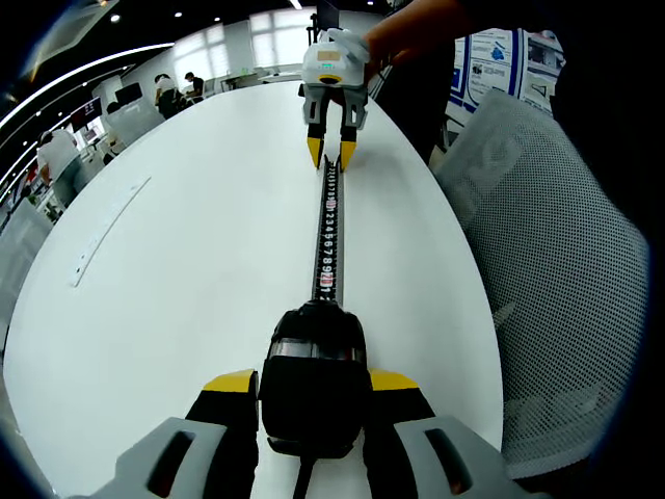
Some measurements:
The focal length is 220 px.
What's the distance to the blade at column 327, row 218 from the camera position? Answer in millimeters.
roughly 243 millimeters
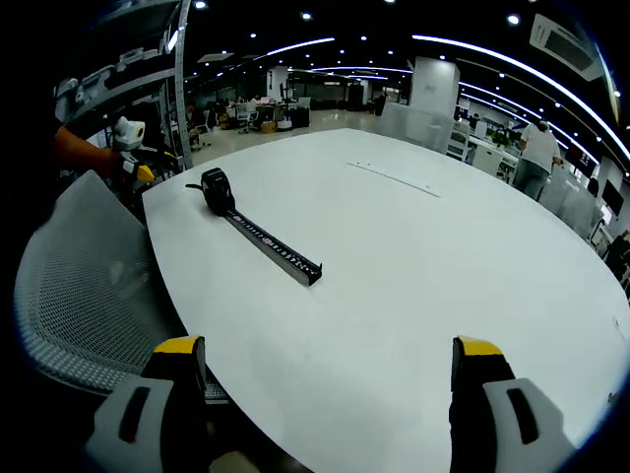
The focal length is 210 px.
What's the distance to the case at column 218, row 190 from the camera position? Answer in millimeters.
roughly 358 millimeters
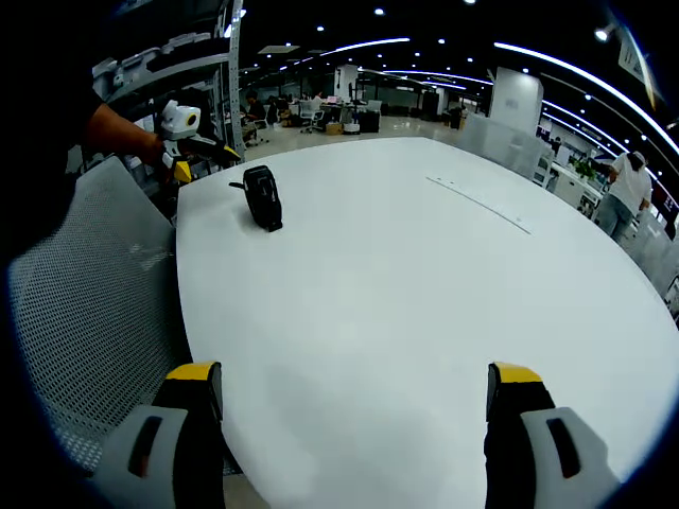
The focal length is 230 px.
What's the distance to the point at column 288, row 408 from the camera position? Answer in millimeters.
roughly 155 millimeters
